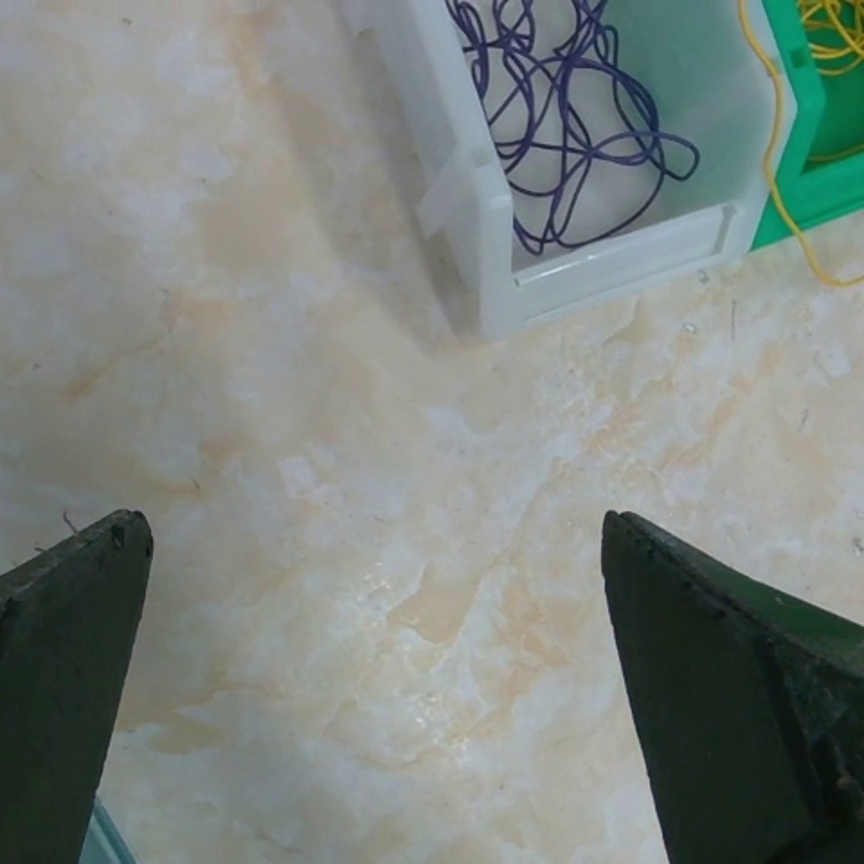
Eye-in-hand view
Question: How far sideways must you move the gripper to be aligned with the white bin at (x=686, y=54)? Reply in plain English.
Answer: Best guess: 4.7 inches to the right.

Question: how far do the fingers have to go forward to get to the white bin
Reply in plain English.
Answer: 8.7 inches ahead.

